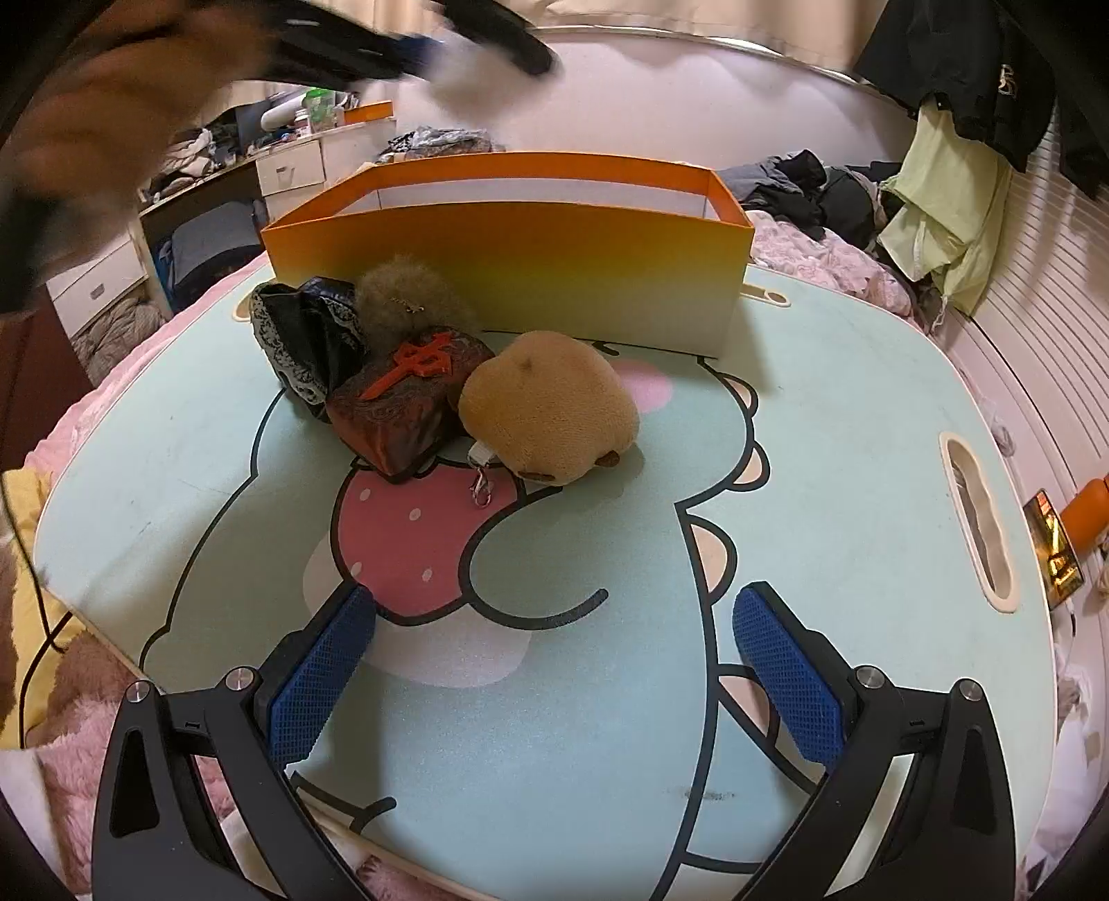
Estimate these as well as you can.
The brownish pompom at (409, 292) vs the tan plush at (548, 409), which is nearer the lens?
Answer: The tan plush.
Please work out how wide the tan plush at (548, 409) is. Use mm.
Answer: Around 48 mm, I'd say.
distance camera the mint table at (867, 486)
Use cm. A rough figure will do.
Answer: Roughly 13 cm.
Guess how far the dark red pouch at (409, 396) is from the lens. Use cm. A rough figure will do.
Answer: The dark red pouch at (409, 396) sits about 13 cm away.
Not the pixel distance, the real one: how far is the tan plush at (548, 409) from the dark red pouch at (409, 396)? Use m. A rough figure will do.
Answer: Roughly 0.04 m.
